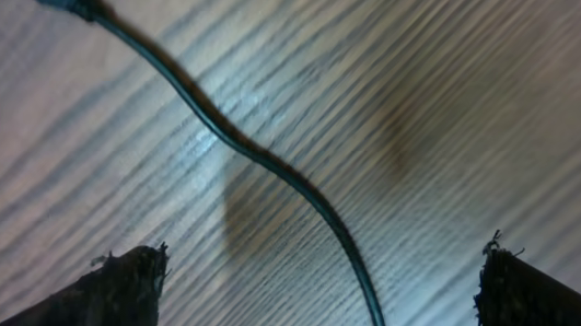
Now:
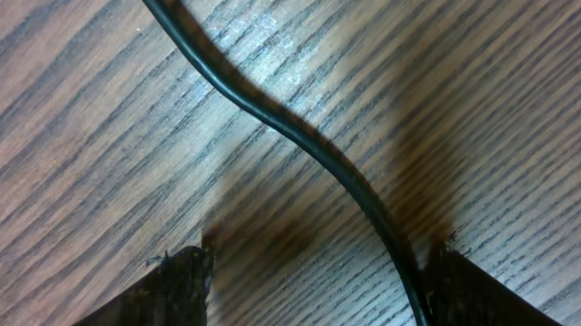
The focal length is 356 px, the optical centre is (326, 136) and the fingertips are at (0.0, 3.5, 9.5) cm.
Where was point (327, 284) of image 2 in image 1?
[297, 279]
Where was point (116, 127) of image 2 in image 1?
[144, 171]
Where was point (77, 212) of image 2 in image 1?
[111, 235]
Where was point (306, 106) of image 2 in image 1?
[280, 152]
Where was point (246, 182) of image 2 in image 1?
[239, 207]
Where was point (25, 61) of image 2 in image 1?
[80, 128]
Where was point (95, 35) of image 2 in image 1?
[132, 109]
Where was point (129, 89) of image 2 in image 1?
[154, 145]
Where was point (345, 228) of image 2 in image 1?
[308, 236]
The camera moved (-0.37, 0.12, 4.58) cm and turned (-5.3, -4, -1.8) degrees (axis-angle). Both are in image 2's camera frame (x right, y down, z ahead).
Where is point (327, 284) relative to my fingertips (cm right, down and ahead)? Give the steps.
Match in image 1: (297, 279)
Lens distortion: small
Without the rotation = (297, 279) rotated by (5.3, 4, 1.8) degrees = (319, 241)
Disparity in y = 241 - 284 = -43 px
Pixels from centre = 241 - 136 = 105 px
Depth = (focal length · move down - pixels from centre · move ahead) / disparity = (356 · 0.12 - 105 · 4.58) / (-43) = (42.72 - 480.9) / (-43) = -438.18 / (-43) = 10.2 cm
Right of the camera = (x - centre x) · depth / focal length = (327 - 326) · 10.2 / 356 = 0.0 cm
Down from the camera = (y - centre y) · depth / focal length = (284 - 136) · 10.2 / 356 = 4.2 cm
From the fingertips = (right, down, depth) - fingertips = (0.0, 4.2, 10.2) - (0.0, 3.5, 9.5) = (0.0, 0.7, 0.7) cm
Would closing now pinch that exact spot? maybe
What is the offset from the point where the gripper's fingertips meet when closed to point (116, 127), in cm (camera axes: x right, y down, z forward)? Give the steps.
Match in image 1: (144, 171)
Lens distortion: small
Without the rotation = (144, 171) rotated by (5.3, 4, 1.8) degrees = (175, 132)
Disparity in x = 175 - 116 = 59 px
Pixels from centre = 175 - 326 = -151 px
Depth = (focal length · move right - pixels from centre · move ahead) / disparity = (356 · (-0.37) - (-151) · 4.58) / 59 = (-131.72 - (-691.58)) / 59 = 559.86 / 59 = 9.5 cm
Right of the camera = (x - centre x) · depth / focal length = (116 - 326) · 9.5 / 356 = -5.6 cm
Down from the camera = (y - centre y) · depth / focal length = (127 - 136) · 9.5 / 356 = -0.2 cm
From the fingertips = (right, down, depth) - fingertips = (-5.6, -0.2, 9.5) - (0.0, 3.5, 9.5) = (-5.6, -3.7, 0.0) cm
Would closing now pinch that exact spot? no
